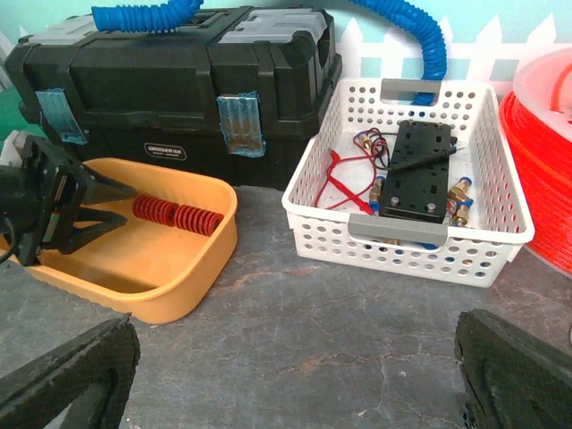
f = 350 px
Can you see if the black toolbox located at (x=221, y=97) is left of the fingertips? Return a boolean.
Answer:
true
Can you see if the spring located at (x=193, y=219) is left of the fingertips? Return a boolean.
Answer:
true
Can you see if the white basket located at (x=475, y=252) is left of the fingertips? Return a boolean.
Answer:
false
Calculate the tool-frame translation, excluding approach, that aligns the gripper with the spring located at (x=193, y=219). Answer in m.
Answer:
The in-plane displacement from the gripper axis to the spring located at (x=193, y=219) amounts to 0.111 m left and 0.117 m down.
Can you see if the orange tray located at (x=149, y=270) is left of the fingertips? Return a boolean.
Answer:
true
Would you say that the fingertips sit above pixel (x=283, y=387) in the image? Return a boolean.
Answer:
True.
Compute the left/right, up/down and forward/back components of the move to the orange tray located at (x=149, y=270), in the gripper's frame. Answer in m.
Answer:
The fingertips will meet the orange tray located at (x=149, y=270) after a gripper-frame move of 0.152 m left, 0.155 m down and 0.238 m forward.
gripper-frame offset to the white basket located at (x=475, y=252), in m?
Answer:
Shift 0.158 m right, 0.089 m down and 0.178 m forward.
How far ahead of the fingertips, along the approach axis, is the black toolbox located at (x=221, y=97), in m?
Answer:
Something like 0.308 m.
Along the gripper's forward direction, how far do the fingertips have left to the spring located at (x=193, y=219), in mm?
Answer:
Around 286 mm forward.
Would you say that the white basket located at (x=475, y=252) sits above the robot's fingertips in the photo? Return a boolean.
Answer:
True.
